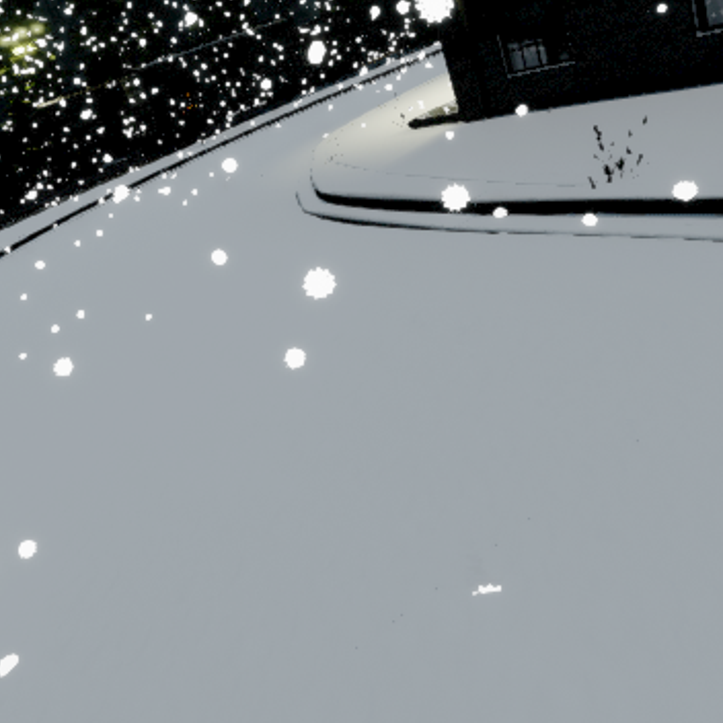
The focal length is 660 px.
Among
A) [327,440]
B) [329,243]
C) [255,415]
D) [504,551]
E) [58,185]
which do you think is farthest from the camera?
[58,185]

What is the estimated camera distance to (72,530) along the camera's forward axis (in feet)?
16.5

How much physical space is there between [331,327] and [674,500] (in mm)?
3892

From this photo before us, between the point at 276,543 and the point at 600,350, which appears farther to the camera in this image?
the point at 600,350

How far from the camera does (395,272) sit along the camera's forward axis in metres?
7.89

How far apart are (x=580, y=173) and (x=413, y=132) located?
24.0 feet

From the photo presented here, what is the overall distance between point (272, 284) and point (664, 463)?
5871mm

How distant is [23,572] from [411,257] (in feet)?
17.7

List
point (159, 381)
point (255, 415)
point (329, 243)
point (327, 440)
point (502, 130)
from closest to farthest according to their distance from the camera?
point (327, 440), point (255, 415), point (159, 381), point (329, 243), point (502, 130)

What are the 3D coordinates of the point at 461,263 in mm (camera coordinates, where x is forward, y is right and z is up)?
(7482, 1077, 1127)

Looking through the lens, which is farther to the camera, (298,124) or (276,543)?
(298,124)

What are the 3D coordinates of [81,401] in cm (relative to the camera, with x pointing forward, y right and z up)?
(723, -319, -45)

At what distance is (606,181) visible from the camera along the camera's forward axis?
754 cm

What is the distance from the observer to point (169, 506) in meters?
4.95

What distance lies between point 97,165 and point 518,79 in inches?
1254

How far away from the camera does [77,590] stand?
4.38 meters

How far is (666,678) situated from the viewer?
9.78ft

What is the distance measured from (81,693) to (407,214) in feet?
24.4

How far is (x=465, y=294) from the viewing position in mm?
6732

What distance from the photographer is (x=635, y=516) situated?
3.74m

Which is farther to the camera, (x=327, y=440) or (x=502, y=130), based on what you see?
(x=502, y=130)

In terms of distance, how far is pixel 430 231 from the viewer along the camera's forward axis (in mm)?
8857

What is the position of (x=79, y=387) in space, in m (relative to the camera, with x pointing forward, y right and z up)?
(7.64, -3.41, -0.30)
